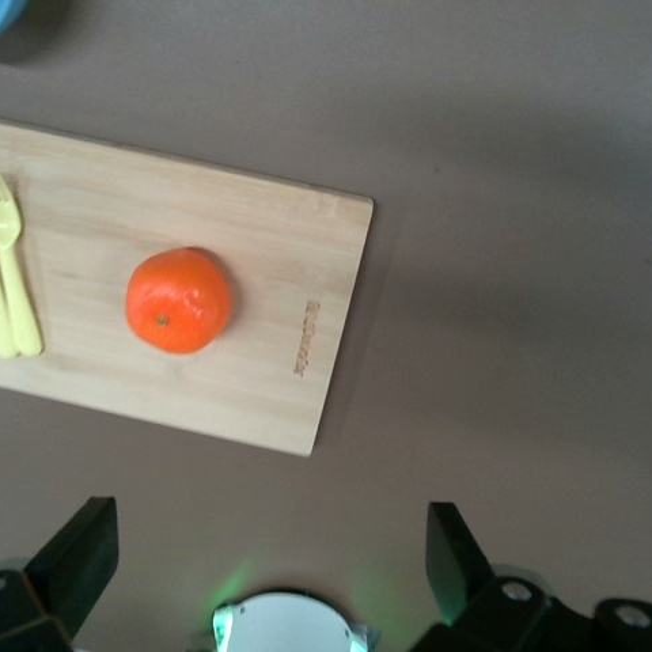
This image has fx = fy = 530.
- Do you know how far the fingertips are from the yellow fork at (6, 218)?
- 34.8 centimetres
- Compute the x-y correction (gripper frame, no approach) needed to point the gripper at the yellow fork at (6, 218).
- 21.6 centimetres left, 12.7 centimetres up
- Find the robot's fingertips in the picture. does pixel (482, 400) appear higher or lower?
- higher
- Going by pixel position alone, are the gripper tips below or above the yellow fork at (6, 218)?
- below
